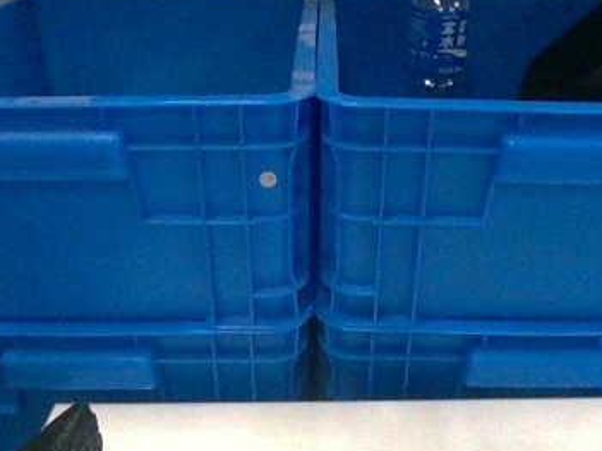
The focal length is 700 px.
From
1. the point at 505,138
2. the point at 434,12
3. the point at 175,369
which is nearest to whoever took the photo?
the point at 505,138

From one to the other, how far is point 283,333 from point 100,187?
152 millimetres

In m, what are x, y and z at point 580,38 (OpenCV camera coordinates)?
(0.275, -0.184, 0.682)

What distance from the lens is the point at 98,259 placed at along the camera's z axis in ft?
1.451

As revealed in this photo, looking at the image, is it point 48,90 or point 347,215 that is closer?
point 347,215

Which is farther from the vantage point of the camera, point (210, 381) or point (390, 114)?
point (210, 381)

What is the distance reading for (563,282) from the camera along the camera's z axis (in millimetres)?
451

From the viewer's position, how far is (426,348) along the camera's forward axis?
0.477 meters

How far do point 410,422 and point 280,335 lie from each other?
106mm

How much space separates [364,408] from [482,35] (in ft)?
1.578

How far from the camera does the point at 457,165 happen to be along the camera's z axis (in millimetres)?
414

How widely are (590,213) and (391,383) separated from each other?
18.1cm

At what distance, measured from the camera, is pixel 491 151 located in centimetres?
40.6

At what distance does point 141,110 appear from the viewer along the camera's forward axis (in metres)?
0.394

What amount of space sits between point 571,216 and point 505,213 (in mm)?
43

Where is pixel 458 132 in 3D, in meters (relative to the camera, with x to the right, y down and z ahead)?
(0.092, -0.053, 0.404)

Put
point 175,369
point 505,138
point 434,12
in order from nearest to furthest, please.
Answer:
point 505,138, point 175,369, point 434,12

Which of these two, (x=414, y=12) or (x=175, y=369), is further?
(x=414, y=12)

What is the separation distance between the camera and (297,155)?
0.422 metres

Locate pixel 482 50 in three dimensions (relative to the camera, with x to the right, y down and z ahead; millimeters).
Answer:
(203, -195, 780)

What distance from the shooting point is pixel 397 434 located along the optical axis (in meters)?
0.445

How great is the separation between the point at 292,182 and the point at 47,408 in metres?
0.254

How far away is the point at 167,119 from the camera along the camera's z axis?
15.59 inches
